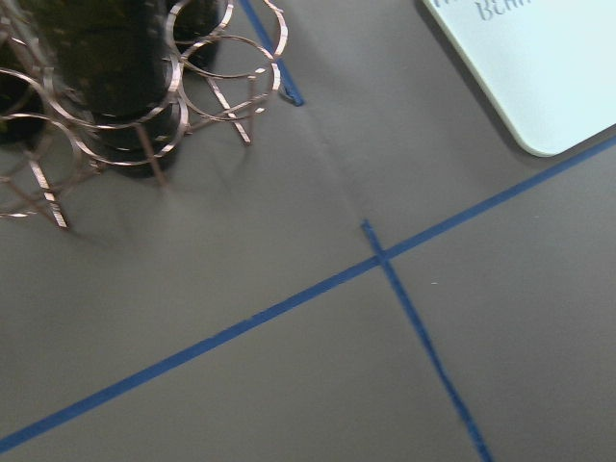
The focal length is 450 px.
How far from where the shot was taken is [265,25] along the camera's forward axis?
496 mm

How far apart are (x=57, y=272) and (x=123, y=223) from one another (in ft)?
0.22

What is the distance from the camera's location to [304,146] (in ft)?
1.50

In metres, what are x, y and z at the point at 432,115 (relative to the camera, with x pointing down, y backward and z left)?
(-0.130, -0.489, -0.136)

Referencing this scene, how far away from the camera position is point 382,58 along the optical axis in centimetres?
50.4

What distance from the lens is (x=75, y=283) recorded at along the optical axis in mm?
386

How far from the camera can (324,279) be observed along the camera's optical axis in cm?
41.6

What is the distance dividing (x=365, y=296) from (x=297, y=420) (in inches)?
4.82

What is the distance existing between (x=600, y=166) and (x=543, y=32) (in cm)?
18.2

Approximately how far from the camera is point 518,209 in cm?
46.8

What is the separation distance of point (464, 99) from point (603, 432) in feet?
1.18

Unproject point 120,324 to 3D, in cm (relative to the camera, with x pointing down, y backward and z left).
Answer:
(7.8, -38.1, 15.9)

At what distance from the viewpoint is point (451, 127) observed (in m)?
0.49

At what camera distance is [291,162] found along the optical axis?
44.8 centimetres

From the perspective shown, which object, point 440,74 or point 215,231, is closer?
point 215,231

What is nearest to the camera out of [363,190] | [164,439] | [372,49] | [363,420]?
[164,439]

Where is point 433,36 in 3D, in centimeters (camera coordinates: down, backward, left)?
(-23.1, -52.3, -14.6)

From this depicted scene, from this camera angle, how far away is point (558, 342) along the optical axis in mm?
430

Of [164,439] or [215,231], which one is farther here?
[215,231]

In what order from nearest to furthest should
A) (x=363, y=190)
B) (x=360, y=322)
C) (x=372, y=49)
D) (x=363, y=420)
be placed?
(x=363, y=420) → (x=360, y=322) → (x=363, y=190) → (x=372, y=49)

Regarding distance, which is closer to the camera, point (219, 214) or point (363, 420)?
point (363, 420)

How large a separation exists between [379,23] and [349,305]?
0.33m

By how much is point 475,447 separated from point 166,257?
320mm
